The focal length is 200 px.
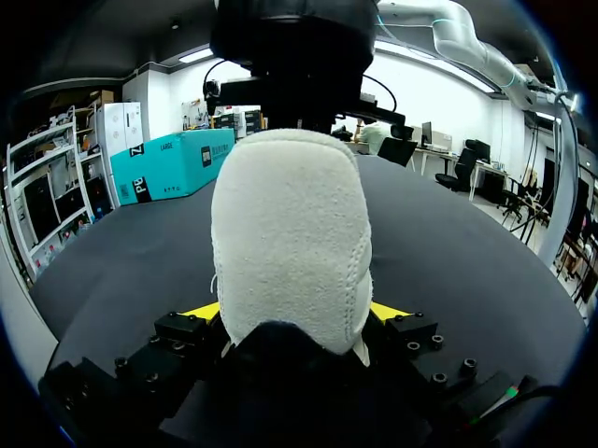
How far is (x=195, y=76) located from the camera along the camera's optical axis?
2.410 metres

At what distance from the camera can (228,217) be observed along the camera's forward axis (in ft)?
0.203

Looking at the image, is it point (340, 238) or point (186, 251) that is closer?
point (340, 238)

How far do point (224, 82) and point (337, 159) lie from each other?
0.330 feet

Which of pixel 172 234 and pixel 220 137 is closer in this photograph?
pixel 172 234

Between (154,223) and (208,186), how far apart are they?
220mm

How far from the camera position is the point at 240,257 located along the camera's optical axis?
0.061 metres

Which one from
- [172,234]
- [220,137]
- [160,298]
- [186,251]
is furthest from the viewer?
[220,137]

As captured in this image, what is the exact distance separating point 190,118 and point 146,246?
3680mm

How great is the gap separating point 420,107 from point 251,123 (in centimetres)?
295.9

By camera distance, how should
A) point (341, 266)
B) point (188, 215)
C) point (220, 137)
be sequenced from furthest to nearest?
point (220, 137), point (188, 215), point (341, 266)

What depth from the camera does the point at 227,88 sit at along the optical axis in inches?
3.87

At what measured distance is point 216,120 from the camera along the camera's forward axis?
7.812ft

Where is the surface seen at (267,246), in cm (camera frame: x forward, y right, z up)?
(6.0, -0.9, -0.6)

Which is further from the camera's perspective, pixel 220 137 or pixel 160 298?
pixel 220 137

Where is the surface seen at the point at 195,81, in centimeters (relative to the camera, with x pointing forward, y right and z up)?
(246.5, -182.9, 266.4)

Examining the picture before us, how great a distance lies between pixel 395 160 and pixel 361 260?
2218 mm

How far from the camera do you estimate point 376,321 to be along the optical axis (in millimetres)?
75

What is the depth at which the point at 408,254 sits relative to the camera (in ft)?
0.637

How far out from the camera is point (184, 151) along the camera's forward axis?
0.375 meters

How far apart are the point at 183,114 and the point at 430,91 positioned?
4.579 meters

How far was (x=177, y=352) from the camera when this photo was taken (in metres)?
0.051

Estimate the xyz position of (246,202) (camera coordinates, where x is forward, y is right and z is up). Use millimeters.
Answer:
(61, -16, 8)
